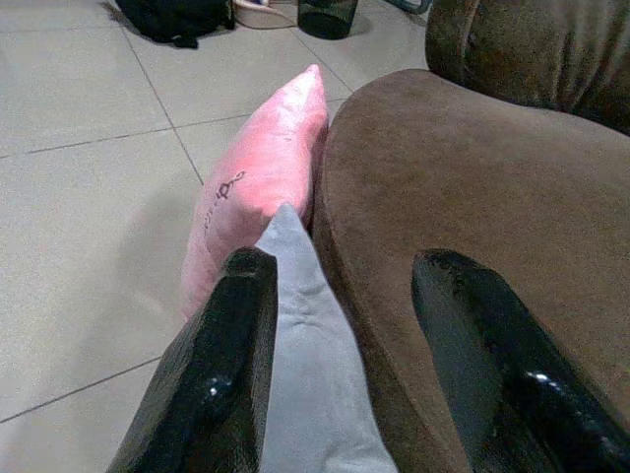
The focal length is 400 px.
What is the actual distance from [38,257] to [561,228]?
0.771 meters

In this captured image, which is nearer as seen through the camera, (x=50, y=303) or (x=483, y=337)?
(x=483, y=337)

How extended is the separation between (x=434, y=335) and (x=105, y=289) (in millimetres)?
693

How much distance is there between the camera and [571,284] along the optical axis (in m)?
0.289

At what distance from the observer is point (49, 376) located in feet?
1.877

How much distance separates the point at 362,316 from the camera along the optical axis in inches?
12.13

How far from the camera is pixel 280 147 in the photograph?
422mm

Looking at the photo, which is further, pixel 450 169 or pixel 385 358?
pixel 450 169

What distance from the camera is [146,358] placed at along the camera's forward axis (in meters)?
0.607

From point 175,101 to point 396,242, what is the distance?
0.880 metres

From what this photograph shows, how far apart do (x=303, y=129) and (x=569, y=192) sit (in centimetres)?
27.5

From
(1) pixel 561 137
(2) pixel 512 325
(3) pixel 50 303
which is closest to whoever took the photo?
(2) pixel 512 325

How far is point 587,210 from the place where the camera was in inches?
13.47

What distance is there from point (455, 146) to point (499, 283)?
0.336 meters

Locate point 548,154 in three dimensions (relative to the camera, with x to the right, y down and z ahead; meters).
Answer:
(0.235, -0.080, 0.397)

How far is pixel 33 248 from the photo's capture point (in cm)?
69.3

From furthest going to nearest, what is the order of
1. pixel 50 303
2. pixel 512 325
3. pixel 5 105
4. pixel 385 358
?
pixel 5 105 > pixel 50 303 > pixel 385 358 > pixel 512 325

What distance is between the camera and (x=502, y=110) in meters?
0.458

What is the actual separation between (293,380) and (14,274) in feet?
2.111

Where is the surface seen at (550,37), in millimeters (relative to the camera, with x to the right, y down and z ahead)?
(279, -232, 468)

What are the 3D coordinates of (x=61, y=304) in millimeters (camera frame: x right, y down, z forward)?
(-410, 114, 640)

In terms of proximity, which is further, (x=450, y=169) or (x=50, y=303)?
(x=50, y=303)

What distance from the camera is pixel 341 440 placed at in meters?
0.231
